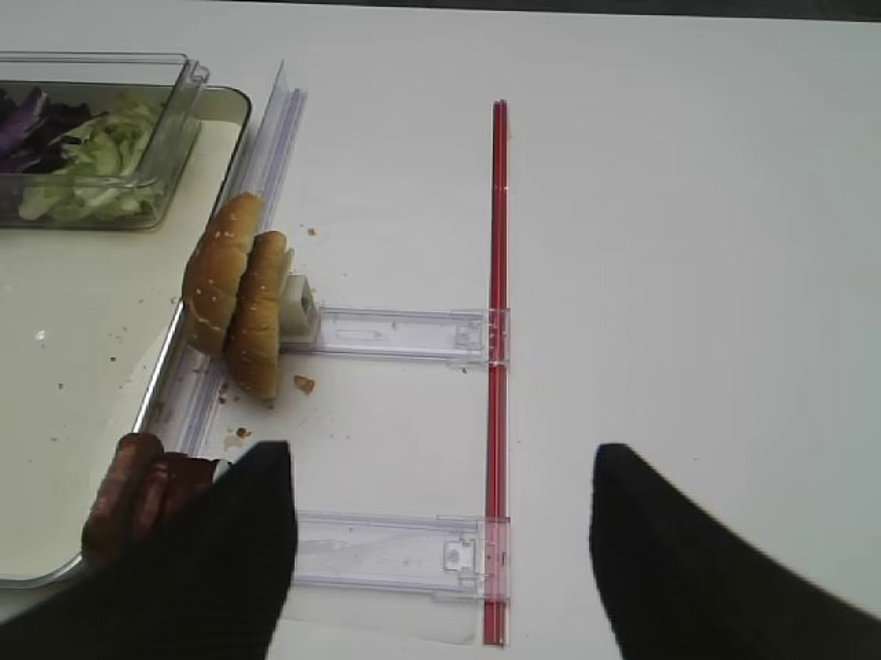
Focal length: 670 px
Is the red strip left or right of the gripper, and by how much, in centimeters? right by 3.0
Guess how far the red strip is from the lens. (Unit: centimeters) 36.4
